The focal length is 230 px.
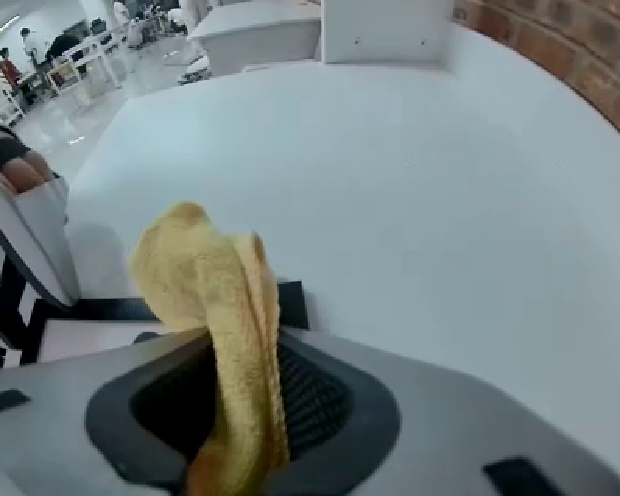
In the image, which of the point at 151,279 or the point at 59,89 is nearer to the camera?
the point at 151,279

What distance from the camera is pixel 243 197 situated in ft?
0.576

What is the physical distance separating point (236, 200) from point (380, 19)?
0.382 meters

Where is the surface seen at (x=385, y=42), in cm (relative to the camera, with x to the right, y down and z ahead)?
(14.8, -33.2, 31.2)

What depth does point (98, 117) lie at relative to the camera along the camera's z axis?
1.768 metres

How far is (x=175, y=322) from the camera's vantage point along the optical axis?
4.19 inches

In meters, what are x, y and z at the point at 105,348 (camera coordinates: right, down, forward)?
(-0.120, 0.069, 0.107)

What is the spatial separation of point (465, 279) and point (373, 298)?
66 millimetres

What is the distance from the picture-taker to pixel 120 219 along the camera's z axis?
159 mm

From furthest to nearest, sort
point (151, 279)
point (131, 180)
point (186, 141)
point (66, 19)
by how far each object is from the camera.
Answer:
point (66, 19)
point (186, 141)
point (131, 180)
point (151, 279)

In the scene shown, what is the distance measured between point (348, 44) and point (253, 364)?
1.442 ft

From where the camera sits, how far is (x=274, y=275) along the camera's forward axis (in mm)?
146

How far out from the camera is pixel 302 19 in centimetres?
62.2

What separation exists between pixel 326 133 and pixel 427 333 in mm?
190

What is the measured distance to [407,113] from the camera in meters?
0.248

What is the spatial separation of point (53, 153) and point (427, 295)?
10.747ft

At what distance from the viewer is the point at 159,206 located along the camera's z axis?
6.58 inches

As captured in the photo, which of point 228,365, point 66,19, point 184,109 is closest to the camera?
point 228,365

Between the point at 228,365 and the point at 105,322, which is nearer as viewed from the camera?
the point at 228,365

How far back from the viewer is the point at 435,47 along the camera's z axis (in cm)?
32.9

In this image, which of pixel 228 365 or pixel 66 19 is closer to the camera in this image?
pixel 228 365

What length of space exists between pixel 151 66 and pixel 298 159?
166.80 inches

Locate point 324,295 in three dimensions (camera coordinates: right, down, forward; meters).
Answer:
(0.009, 0.028, 0.142)
